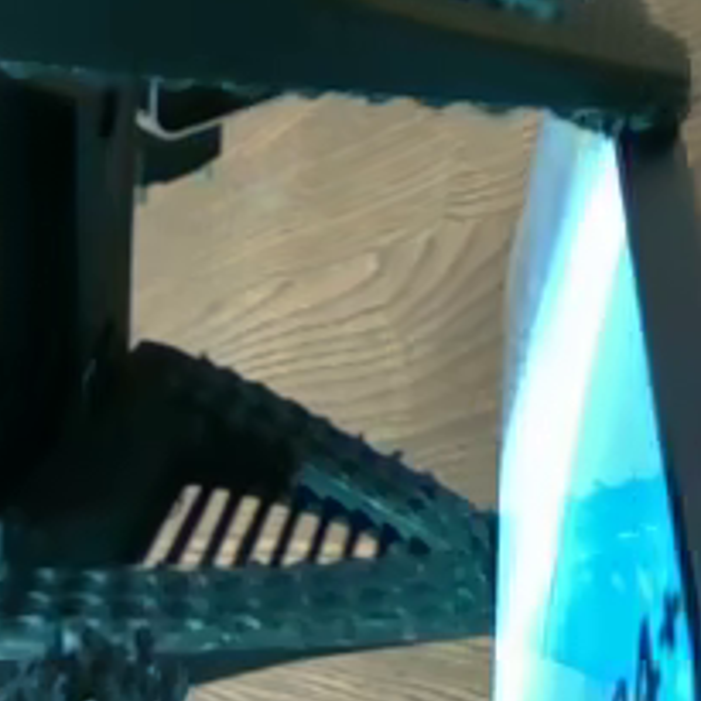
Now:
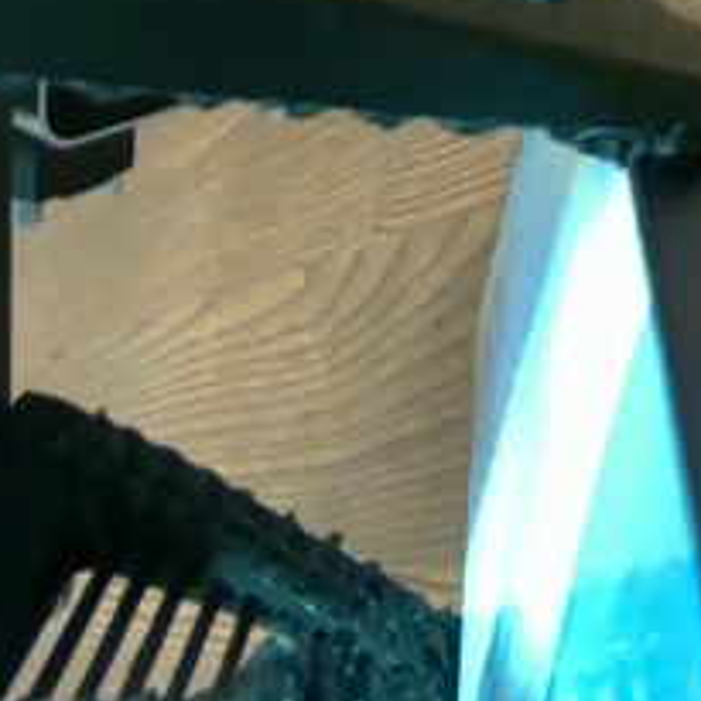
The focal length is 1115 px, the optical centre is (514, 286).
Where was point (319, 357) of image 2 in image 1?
[393, 337]
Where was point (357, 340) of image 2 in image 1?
[429, 322]
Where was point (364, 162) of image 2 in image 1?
[436, 152]
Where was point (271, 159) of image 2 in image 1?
[345, 149]
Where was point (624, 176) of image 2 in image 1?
moved
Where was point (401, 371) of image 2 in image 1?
[472, 351]
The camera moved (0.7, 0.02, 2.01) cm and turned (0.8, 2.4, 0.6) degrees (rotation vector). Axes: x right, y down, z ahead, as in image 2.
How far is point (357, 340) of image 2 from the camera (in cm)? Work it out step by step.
Match in image 1: (429, 322)
Lens distortion: small
Without the rotation = (429, 322) rotated by (-0.8, -2.4, -0.6) degrees = (382, 339)
Disparity in x = 382 - 357 = 25 px
Pixels from centre = 382 - 514 = -132 px
Depth = (focal length * move right - pixels from centre * move ahead) / disparity = (1115 * 0.7 - (-132) * 2.01) / 25 = (780.5 - (-265.32)) / 25 = 1045.82 / 25 = 41.8 cm
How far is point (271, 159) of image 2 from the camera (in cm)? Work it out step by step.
Match in image 1: (345, 149)
Lens distortion: small
Without the rotation = (345, 149) rotated by (-0.8, -2.4, -0.6) degrees = (296, 166)
Disparity in x = 296 - 271 = 25 px
Pixels from centre = 296 - 514 = -218 px
Depth = (focal length * move right - pixels from centre * move ahead) / disparity = (1115 * 0.7 - (-218) * 2.01) / 25 = (780.5 - (-438.18)) / 25 = 1218.68 / 25 = 48.7 cm
